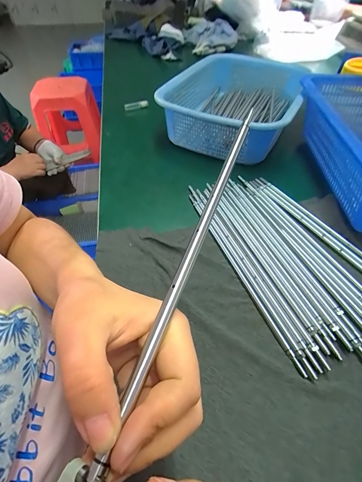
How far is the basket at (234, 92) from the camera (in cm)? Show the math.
Edges: (154, 100), (302, 100)
Actual size ≈ 31.0 cm
Apparent size = 302 - 154 = 148 px
Focal length ≈ 260 px
Distance = focal length × actual size / apparent size = 260 × 31.0 / 148 = 54.5 cm
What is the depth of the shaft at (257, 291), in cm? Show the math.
Edges: (190, 186), (312, 380)
Actual size ≈ 28.9 cm
Apparent size = √((312 - 190)² + (380 - 186)²) = 229 px
Distance = focal length × actual size / apparent size = 260 × 28.9 / 229 = 32.8 cm
